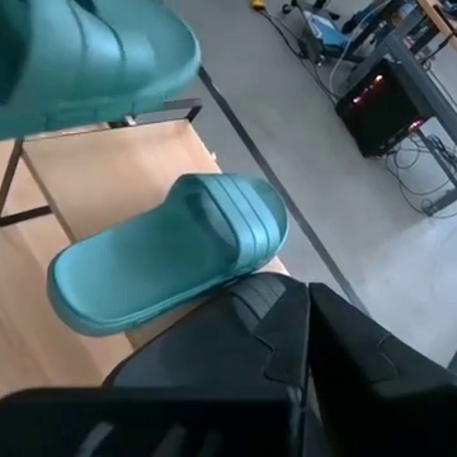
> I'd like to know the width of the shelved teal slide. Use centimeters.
The shelved teal slide is approximately 9.3 cm in width.
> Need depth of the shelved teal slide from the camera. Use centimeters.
From the look of it, the shelved teal slide is 36.5 cm from the camera.
